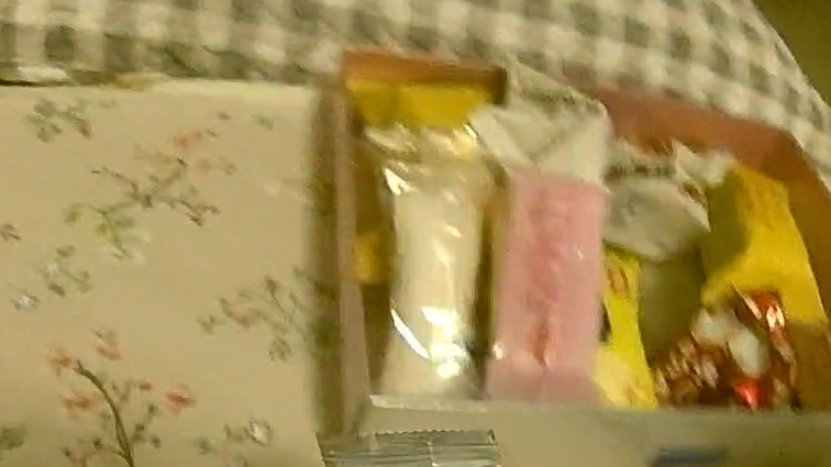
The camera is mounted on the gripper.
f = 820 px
Operator: Where should a robot be, right or left of the floral cloth @ [63, 348], to push it away from the side edge of the picture it's nearest?
Robot: left
Operator: If the robot turns its camera a little to the left, does the floral cloth @ [63, 348] move toward the middle of the view?
Robot: yes
Operator: If the pink packet @ [551, 220] is the target, which direction of camera turn would worsen the aim, right or left?
Robot: left
